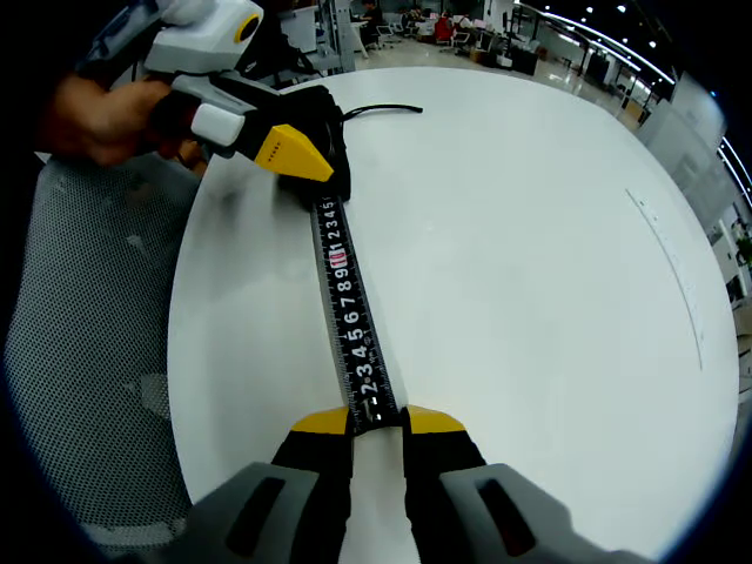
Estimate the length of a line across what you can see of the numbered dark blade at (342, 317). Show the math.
Real size ≈ 2.3 cm
Edges: (328, 321), (369, 310)
Size in pixels = √((369 − 328)² + (321 − 310)²) = 42 px
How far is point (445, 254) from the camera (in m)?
0.168
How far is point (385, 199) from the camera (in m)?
0.192
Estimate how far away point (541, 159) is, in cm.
22.3
